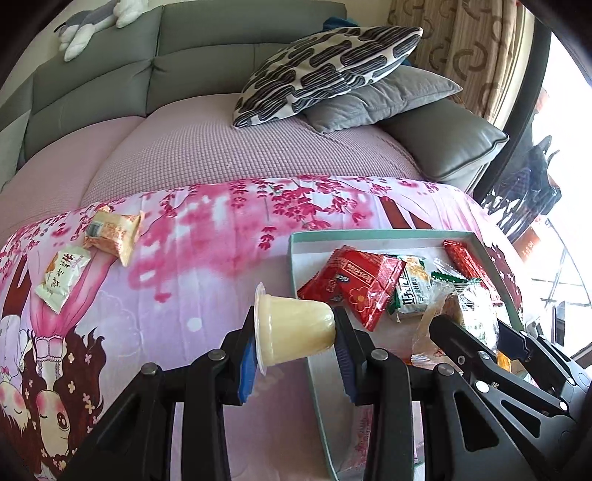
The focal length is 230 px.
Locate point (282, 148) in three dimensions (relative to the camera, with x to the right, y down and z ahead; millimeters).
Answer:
(-22, -186, 367)

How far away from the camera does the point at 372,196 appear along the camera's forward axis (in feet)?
1.029

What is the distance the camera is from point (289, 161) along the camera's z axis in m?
0.355

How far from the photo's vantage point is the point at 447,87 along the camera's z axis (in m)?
0.341

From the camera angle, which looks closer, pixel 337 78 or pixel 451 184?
pixel 337 78

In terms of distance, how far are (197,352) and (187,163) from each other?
0.988ft

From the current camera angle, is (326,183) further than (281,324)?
Yes

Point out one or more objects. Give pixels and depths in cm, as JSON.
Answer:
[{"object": "patterned cushion", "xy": [326, 66], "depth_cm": 30.9}, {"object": "grey cushion", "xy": [384, 98], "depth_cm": 38.2}, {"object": "pale yellow jelly cup", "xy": [296, 326], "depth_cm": 9.5}, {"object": "teal box", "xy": [370, 234], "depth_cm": 23.9}]

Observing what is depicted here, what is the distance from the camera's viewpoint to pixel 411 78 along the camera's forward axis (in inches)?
14.04

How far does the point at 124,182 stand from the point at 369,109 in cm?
50.4

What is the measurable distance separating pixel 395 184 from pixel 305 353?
0.349 m

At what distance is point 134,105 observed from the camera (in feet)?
1.788

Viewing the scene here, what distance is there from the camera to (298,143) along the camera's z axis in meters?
0.379

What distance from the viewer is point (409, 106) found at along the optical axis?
401 mm

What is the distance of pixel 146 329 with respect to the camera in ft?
0.551

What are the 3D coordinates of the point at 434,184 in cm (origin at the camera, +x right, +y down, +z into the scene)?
(29.3, -14.9, 39.7)

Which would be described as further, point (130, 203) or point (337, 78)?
point (337, 78)

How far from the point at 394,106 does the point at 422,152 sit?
4.91 inches
